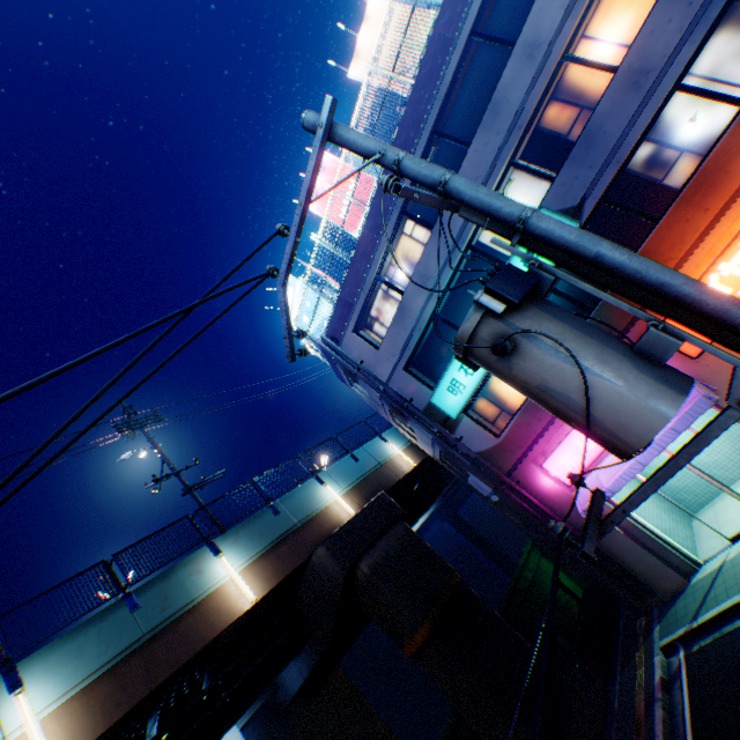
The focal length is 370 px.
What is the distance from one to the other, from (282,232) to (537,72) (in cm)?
1090

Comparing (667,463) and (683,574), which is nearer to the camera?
(667,463)

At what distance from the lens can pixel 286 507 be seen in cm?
1473

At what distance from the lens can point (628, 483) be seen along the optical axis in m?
13.9

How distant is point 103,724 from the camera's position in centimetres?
846

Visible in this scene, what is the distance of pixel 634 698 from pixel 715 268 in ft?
37.9

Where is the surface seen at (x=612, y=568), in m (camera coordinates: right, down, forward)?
(8.10, 6.63, 12.37)

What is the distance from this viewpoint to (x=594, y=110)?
10.1 meters

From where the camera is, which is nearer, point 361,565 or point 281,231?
point 281,231

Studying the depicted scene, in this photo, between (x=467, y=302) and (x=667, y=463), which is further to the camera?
(x=467, y=302)

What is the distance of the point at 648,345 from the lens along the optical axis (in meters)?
2.73

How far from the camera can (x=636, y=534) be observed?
39.3 feet

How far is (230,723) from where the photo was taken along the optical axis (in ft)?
40.4

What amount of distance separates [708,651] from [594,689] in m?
3.48

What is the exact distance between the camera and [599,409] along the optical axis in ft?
8.97

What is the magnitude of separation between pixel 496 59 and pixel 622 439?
13.9 meters

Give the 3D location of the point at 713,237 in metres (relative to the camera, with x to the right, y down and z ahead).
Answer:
(8.59, -3.31, 9.24)

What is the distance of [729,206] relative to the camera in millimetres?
8977

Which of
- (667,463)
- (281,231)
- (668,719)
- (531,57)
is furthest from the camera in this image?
(531,57)

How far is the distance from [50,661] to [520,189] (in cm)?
1836

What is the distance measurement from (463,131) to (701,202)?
7377 mm

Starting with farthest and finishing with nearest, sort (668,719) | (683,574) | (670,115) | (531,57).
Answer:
1. (683,574)
2. (531,57)
3. (670,115)
4. (668,719)

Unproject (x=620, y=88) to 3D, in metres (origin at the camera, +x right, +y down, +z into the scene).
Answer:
(6.54, -7.35, 9.66)
